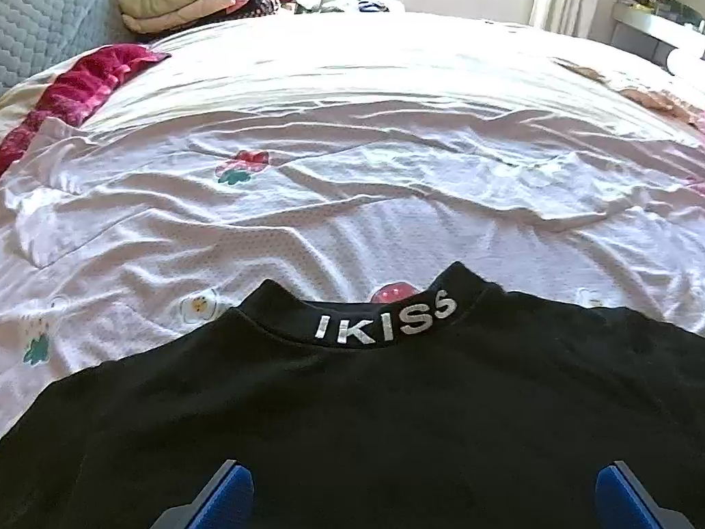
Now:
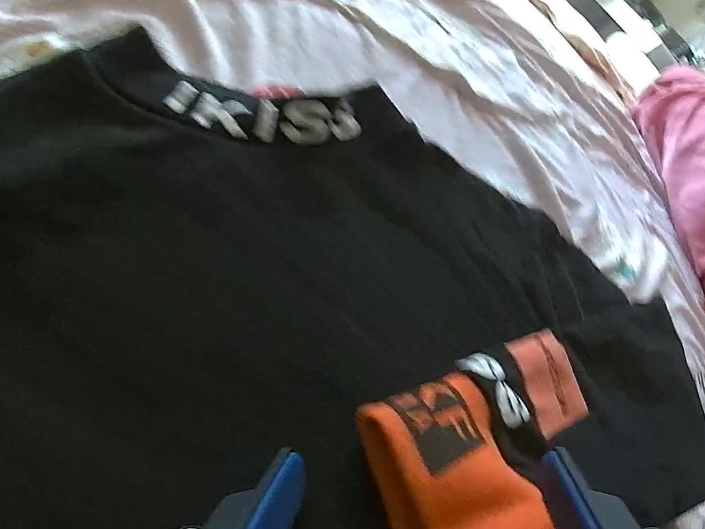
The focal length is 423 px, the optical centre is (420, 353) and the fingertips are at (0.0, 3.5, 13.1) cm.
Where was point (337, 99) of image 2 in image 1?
[431, 292]
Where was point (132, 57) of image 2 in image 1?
[275, 305]
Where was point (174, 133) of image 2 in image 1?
[325, 354]
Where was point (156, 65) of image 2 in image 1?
[293, 305]
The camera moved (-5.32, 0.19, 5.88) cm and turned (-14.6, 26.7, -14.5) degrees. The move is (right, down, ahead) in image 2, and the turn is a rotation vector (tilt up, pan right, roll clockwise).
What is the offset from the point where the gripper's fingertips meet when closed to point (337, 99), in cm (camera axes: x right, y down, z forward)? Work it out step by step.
Same point in image 1: (431, 292)
Lens distortion: too large to triangulate
Estimated depth ≈ 17.1 cm
Right of the camera ≈ -3.9 cm
Down from the camera ≈ -12.0 cm
From the fingertips = (right, down, depth) − fingertips = (-3.9, -12.0, 17.1) − (0.0, 3.5, 13.1) = (-3.9, -15.5, 4.0) cm
Between the fingers? no
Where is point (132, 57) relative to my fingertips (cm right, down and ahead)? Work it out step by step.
Same point in image 1: (275, 305)
Lens distortion: too large to triangulate
Estimated depth ≈ 11.1 cm
Right of the camera ≈ -12.0 cm
Down from the camera ≈ -12.3 cm
From the fingertips = (right, down, depth) − fingertips = (-12.0, -12.3, 11.1) − (0.0, 3.5, 13.1) = (-12.0, -15.8, -2.0) cm
Between the fingers? no
